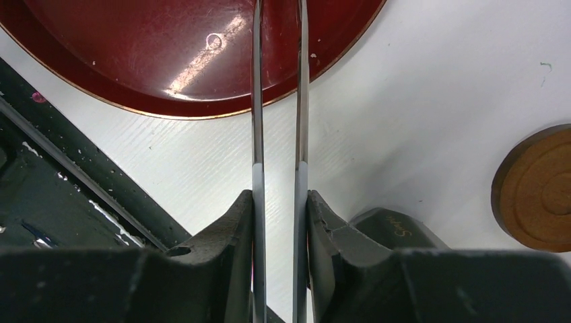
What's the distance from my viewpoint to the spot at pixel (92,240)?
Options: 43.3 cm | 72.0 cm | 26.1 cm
26.1 cm
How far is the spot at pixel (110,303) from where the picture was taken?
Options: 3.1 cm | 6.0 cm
3.1 cm
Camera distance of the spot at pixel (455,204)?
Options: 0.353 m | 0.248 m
0.248 m
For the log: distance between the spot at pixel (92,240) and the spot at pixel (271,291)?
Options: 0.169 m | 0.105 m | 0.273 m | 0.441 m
0.169 m
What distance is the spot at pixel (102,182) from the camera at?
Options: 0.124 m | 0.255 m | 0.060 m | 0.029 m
0.255 m
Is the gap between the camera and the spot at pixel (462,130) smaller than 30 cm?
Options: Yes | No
Yes
